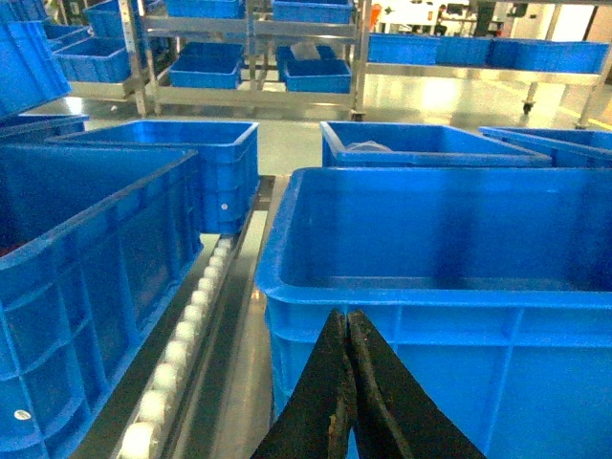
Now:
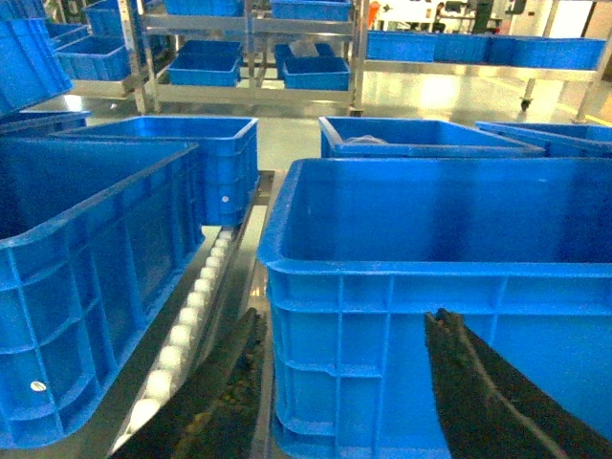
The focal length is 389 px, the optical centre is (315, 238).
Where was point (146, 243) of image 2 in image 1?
[142, 256]
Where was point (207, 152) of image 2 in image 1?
[206, 159]
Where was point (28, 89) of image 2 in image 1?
[25, 93]
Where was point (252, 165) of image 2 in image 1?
[253, 171]
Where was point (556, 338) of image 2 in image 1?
[573, 369]
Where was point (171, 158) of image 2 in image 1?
[168, 167]
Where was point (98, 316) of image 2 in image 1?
[89, 337]
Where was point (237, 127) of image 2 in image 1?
[237, 132]
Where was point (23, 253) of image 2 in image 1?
[5, 278]
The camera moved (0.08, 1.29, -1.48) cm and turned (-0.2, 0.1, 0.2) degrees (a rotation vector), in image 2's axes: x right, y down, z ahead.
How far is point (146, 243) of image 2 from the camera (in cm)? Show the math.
In image 1: (142, 256)
Lens distortion: small
With the camera's turn undone = (142, 256) rotated by (0.2, -0.1, -0.2) degrees = (141, 255)
Parallax in y = 255 - 243 = 12 px
Pixels from centre = 255 - 238 = 17 px
Depth = (focal length × move down - pixels from centre × move ahead) / parallax = (389 × 1.29 - 17 × (-1.48)) / 12 = (501.81 - (-25.16)) / 12 = 526.97 / 12 = 43.9 cm
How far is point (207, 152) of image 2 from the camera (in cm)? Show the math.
In image 1: (206, 159)
Lens distortion: small
With the camera's turn undone = (206, 159) rotated by (0.2, -0.1, -0.2) degrees = (205, 158)
Parallax in y = 158 - 152 = 6 px, too small to triangulate
Estimated depth ≈ 65.5 cm
